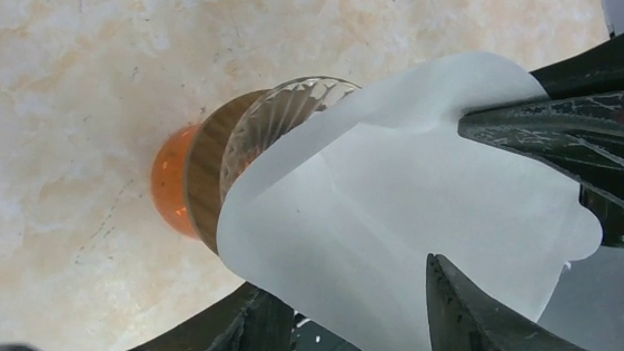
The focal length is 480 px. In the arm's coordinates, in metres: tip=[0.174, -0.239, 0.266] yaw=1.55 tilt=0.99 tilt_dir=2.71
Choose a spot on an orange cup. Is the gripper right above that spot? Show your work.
Orange cup: at (167, 176)
Going straight down, the gripper lands at: (189, 231)
Offset right in the picture ≈ -0.019 m
Offset up in the picture ≈ 0.041 m
Picture right, in the arm's axes = (cos(yaw), sin(yaw)) = (cos(1.55), sin(1.55)) = (0.021, 1.000)
Picture up, in the arm's axes = (-sin(yaw), cos(yaw)) = (-1.000, 0.021)
Move = offset right · picture right + offset up · picture up = -0.019 · (0.021, 1.000) + 0.041 · (-1.000, 0.021) = (-0.041, -0.018) m
Goal = tip + move = (0.174, -0.239) + (-0.041, -0.018) = (0.133, -0.257) m
Distance to move = √((-0.041)² + (-0.018)²) = 0.045 m
Lined up (within 0.02 m)? 0.045 ≥ 0.02, so no
